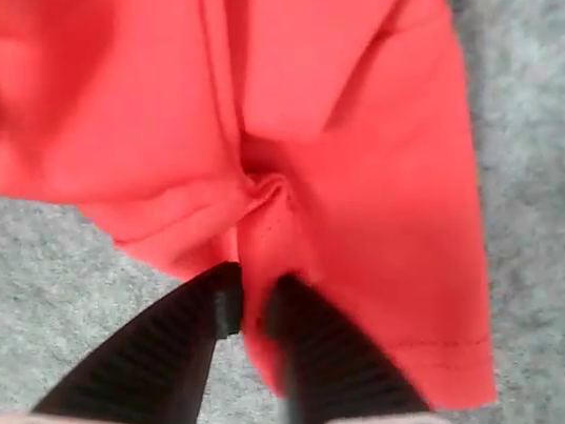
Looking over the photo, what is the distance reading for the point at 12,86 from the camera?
107 millimetres

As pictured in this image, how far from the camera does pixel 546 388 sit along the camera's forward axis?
0.145 metres

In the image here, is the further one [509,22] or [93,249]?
[93,249]

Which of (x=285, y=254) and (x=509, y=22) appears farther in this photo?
(x=285, y=254)

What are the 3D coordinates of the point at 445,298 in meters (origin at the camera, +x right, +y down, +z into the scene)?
(0.042, 0.022, 0.123)

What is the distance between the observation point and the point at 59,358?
0.167 meters

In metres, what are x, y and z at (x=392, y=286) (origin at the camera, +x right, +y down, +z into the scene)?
(0.029, 0.019, 0.124)

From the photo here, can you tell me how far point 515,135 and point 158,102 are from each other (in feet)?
0.255

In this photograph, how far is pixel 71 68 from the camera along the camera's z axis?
0.332ft

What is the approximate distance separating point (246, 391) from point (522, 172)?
11.1 cm

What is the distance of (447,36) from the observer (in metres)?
0.093

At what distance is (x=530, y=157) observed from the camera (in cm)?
10.8

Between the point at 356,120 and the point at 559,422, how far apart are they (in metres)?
0.120

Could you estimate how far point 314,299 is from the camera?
116 millimetres

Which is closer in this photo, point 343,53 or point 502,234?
point 343,53

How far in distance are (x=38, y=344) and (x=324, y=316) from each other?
0.111 m

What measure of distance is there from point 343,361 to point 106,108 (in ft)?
0.239

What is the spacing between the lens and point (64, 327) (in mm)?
156

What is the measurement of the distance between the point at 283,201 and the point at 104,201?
4.4 cm

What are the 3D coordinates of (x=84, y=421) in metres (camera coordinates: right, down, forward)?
(-0.031, 0.033, 0.076)

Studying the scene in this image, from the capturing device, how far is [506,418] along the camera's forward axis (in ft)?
0.506
